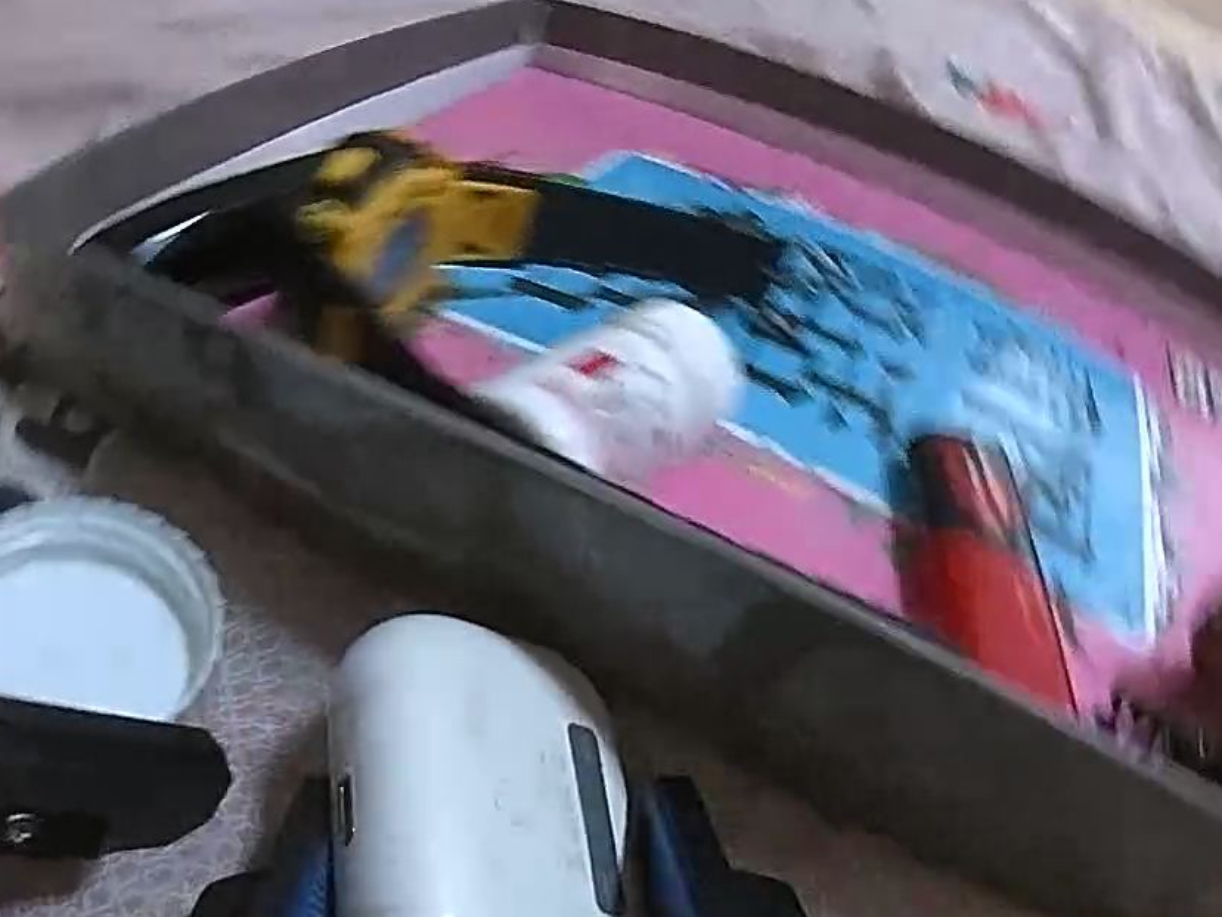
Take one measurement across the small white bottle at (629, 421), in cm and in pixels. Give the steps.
True size ≈ 2.3 cm
Edge pixels: (583, 334), (656, 472)
Size in the image = √((656 − 583)² + (472 − 334)²) = 156 px
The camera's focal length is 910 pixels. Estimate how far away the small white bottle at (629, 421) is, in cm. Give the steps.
Distance = focal length × true size / size in the image = 910 × 2.3 / 156 = 13.4 cm
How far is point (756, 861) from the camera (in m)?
0.121
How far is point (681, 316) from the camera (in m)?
0.143
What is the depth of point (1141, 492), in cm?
17.0
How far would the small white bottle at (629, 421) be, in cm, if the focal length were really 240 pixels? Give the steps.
Distance = focal length × true size / size in the image = 240 × 2.3 / 156 = 3.5 cm
